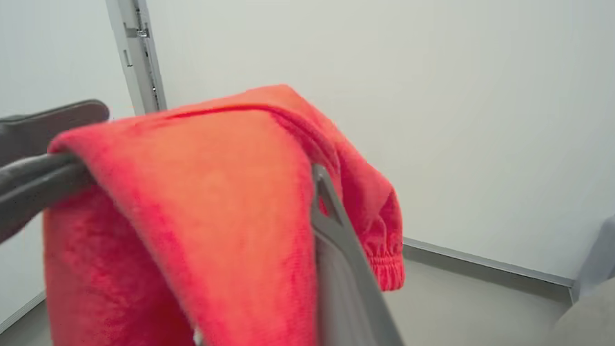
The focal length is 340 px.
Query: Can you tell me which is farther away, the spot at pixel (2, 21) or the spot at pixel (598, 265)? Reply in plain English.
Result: Of the spot at pixel (2, 21) and the spot at pixel (598, 265), the camera is farther from the spot at pixel (598, 265).
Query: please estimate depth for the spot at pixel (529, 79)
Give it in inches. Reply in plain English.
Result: The distance between the lens and the spot at pixel (529, 79) is 20.5 inches.
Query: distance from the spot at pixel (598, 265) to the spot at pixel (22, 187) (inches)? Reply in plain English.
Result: The segment joining the spot at pixel (598, 265) and the spot at pixel (22, 187) has a length of 31.5 inches.
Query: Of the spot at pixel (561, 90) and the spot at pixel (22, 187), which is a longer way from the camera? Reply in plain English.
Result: Seen from the camera, of the spot at pixel (561, 90) and the spot at pixel (22, 187) the further one is the spot at pixel (561, 90).
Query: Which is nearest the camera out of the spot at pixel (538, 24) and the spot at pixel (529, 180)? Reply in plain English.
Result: Between the spot at pixel (538, 24) and the spot at pixel (529, 180), the one more in the foreground is the spot at pixel (538, 24).
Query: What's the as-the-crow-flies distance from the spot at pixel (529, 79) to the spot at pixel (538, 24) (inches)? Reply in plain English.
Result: A string stretched from the spot at pixel (529, 79) to the spot at pixel (538, 24) would measure 3.2 inches.
